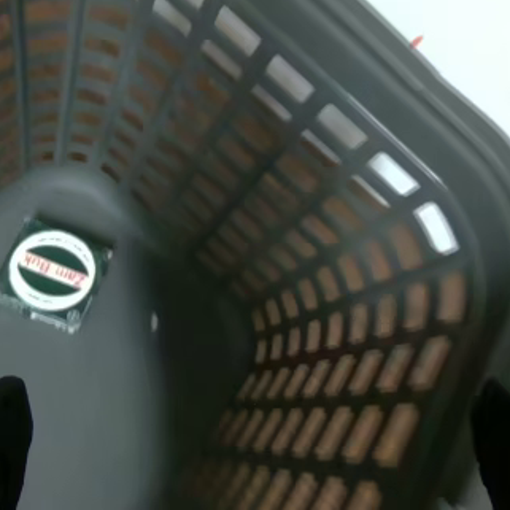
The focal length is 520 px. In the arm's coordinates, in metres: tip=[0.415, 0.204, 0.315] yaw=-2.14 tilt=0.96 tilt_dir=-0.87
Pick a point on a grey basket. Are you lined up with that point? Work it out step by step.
Grey basket: pixel (161, 86)
Spot straight below the gripper: (72, 449)
Offset right in the picture ≈ 0.008 m
Offset up in the picture ≈ 0.197 m
Picture right, in the arm's axes = (cos(yaw), sin(yaw)) = (cos(-2.14), sin(-2.14)) = (-0.539, -0.842)
Picture up, in the arm's axes = (-sin(yaw), cos(yaw)) = (0.842, -0.539)
Move = offset right × picture right + offset up × picture up = 0.008 × (-0.539, -0.842) + 0.197 × (0.842, -0.539) = (0.162, -0.113) m
Target = tip + move = (0.415, 0.204) + (0.162, -0.113) = (0.577, 0.091) m
Distance to move = √(0.162² + (-0.113)²) = 0.198 m
Lined up (within 0.02 m)? 0.198 ≥ 0.02, so no
